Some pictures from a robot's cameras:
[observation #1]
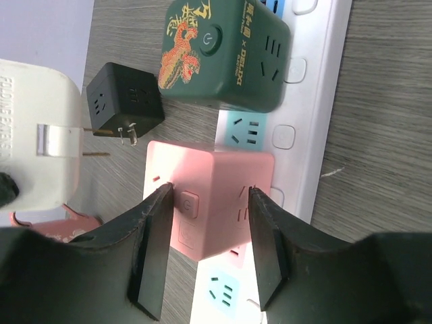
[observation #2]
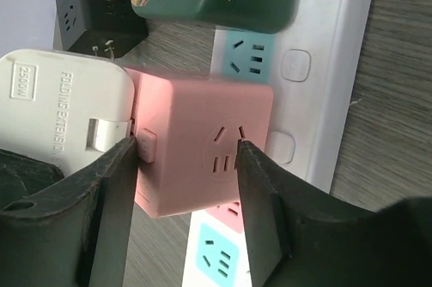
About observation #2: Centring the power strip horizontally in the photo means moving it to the left.
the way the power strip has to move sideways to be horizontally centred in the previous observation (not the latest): left.
